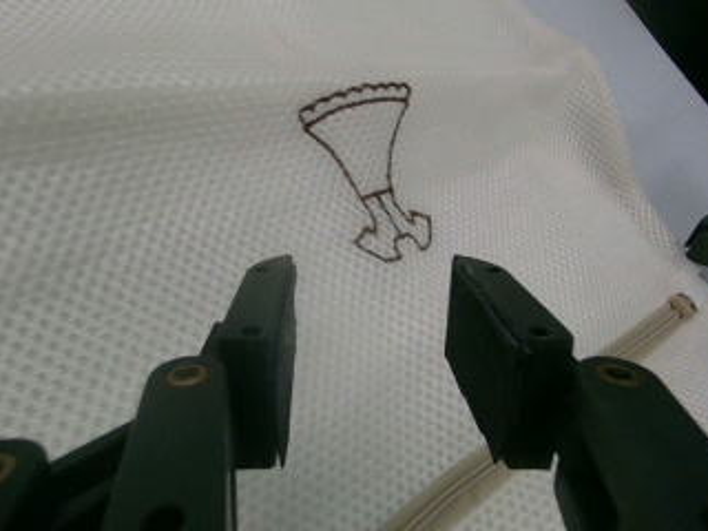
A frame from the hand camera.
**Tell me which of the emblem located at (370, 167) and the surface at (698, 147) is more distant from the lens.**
the surface at (698, 147)

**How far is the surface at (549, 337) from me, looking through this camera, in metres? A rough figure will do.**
0.07 metres

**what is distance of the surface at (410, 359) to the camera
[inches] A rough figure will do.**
7 inches

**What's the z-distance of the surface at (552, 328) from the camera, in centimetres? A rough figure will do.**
8 centimetres

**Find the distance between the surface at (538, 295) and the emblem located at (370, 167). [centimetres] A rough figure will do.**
10 centimetres

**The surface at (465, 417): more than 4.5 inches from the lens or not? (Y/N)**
Y

